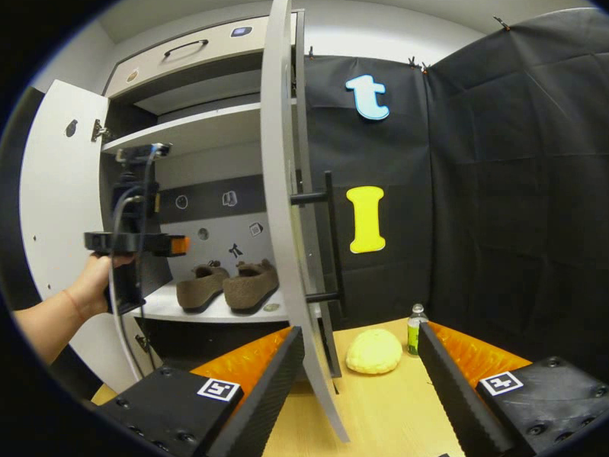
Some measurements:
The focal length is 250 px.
3D distance between the spot at pixel column 379, row 292 and the spot at pixel column 405, row 322 = 29.2 cm.
camera-to-spot at pixel column 379, row 292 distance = 113.0 cm.
straight-line distance the spot at pixel column 161, row 196 to the spot at pixel column 281, row 271 = 72.0 cm.
distant one of the spot at pixel column 489, row 199, the spot at pixel column 448, row 174 = The spot at pixel column 448, row 174.
